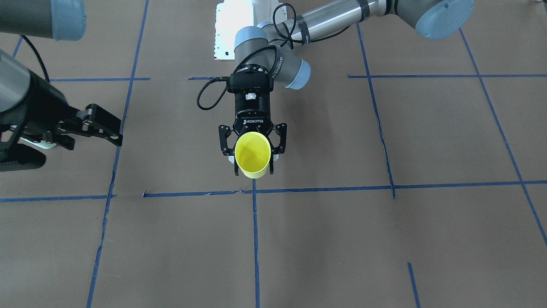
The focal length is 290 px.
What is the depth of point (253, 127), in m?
0.606
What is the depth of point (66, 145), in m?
0.507
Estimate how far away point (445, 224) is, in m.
0.817
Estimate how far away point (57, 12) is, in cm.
40.1
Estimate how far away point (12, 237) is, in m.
0.755
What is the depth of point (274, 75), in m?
0.686
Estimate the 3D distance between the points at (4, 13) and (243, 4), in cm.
66.9
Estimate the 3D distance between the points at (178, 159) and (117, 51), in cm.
48.1
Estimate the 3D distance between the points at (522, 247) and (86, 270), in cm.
114.5
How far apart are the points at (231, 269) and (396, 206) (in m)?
0.486
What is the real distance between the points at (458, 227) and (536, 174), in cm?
32.5
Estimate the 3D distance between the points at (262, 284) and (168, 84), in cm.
68.3
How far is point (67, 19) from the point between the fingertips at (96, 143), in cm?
20.0
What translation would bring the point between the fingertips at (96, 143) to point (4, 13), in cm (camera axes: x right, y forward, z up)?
-2.1, -15.5, 15.2
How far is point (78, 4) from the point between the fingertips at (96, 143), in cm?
21.8
